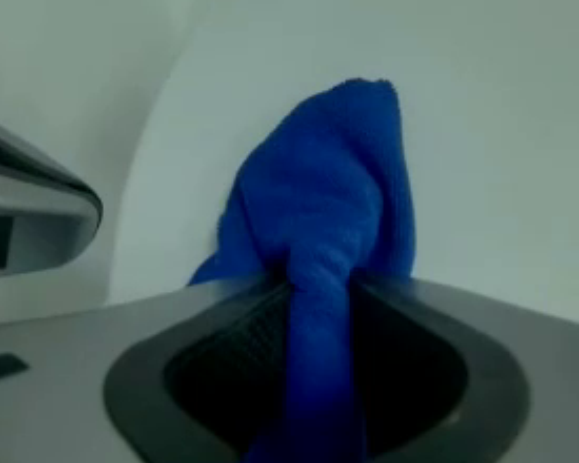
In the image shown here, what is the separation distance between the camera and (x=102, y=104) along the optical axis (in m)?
0.446

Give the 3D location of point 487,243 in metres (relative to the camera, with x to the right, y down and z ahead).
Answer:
(0.071, 0.008, 0.108)

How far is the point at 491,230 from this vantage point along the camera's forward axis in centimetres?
10.8

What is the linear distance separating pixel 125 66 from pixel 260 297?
511mm

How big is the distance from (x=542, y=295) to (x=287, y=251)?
0.306ft

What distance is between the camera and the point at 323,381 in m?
0.116

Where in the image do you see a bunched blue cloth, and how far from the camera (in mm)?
(327, 207), 107 mm

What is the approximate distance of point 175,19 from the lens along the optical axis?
0.455 m

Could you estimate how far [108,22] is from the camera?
37.8cm

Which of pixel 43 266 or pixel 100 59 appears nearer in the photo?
pixel 43 266

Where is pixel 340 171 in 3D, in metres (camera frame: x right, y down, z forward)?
(0.017, -0.020, 0.106)

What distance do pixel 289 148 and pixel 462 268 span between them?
77 mm

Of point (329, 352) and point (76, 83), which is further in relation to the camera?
point (76, 83)

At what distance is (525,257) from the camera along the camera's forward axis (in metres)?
0.103

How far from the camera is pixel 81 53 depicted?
0.378m

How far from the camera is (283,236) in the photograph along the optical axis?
110 millimetres

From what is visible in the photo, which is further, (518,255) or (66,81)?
(66,81)

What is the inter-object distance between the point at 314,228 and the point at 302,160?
0.024 meters
